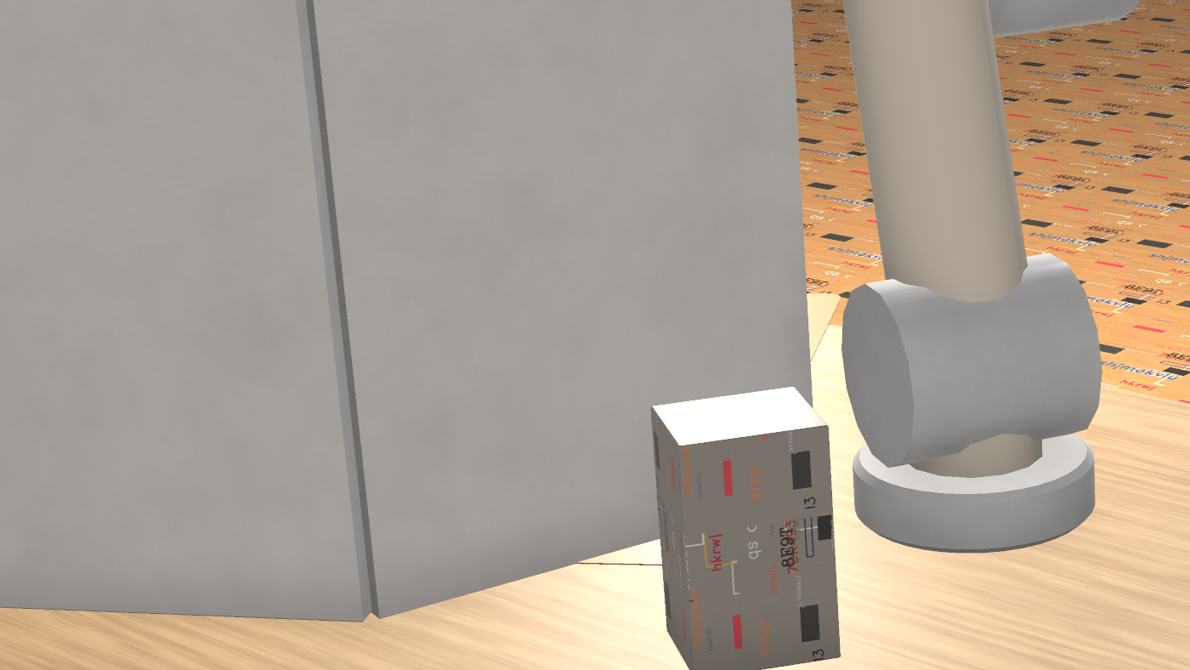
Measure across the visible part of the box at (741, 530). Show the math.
True span ≈ 9.2 cm
Endpoints: (660, 536), (833, 524)
Span in pixels = √((833 − 660)² + (536 − 524)²) = 173 px
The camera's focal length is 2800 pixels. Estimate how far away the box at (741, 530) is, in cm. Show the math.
Depth = focal length × true span / span in pixels = 2800 × 9.2 / 173 = 148.9 cm
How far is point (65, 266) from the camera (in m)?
1.48
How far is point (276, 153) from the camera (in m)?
1.43
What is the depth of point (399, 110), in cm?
144.9
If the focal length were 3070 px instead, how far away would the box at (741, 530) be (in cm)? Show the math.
Depth = focal length × true span / span in pixels = 3070 × 9.2 / 173 = 163.3 cm
